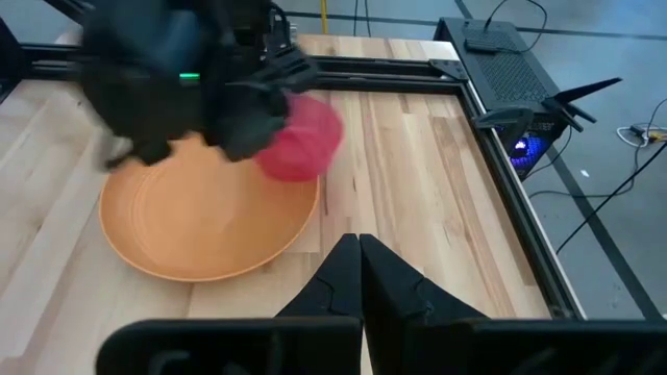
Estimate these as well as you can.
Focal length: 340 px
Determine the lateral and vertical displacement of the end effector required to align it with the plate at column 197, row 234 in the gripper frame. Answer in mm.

163 millimeters to the left / 127 millimeters down.

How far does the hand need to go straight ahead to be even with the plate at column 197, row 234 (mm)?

248 millimeters.

